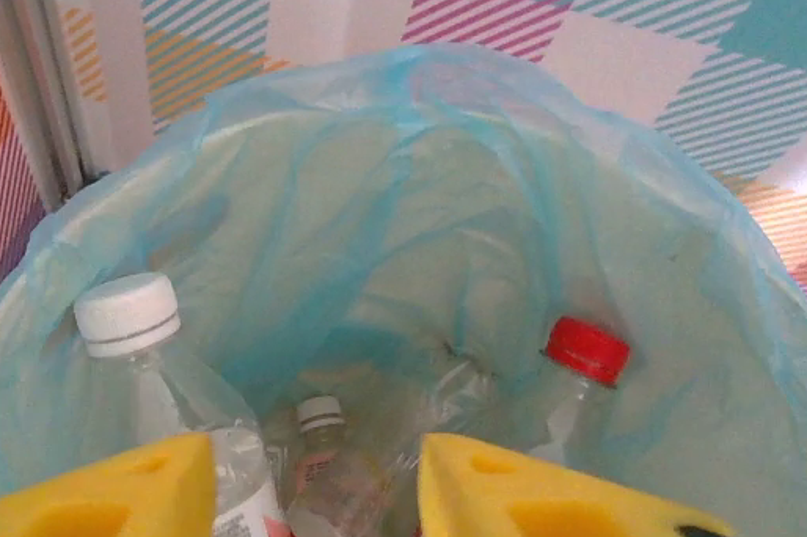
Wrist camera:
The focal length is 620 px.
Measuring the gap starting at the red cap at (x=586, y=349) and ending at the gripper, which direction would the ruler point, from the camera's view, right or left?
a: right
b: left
b
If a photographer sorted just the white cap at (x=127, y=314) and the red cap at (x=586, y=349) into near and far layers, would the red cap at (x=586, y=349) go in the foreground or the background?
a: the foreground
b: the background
b
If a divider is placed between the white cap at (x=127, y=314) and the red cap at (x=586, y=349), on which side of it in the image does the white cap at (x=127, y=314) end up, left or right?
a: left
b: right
a
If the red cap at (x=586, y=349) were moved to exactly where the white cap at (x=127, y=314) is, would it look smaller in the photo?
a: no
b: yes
a
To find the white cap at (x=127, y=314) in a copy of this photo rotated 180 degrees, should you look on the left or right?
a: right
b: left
a
